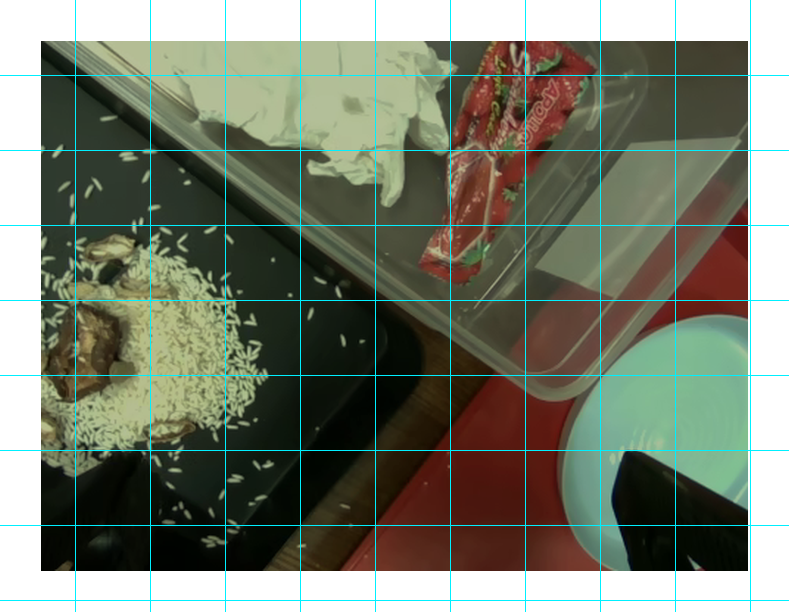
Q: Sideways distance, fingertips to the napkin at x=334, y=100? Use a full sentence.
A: To be in line with the napkin at x=334, y=100, the fingertips should slide 0.020 m left.
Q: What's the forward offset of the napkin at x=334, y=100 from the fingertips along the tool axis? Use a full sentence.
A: The remaining forward travel before the fingers are even with the napkin at x=334, y=100 is 0.150 m.
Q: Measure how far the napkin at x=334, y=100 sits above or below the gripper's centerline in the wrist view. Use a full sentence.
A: On the wrist cam picture, the napkin at x=334, y=100 is away from where the fingers aim, vertically, by 0.061 m up.
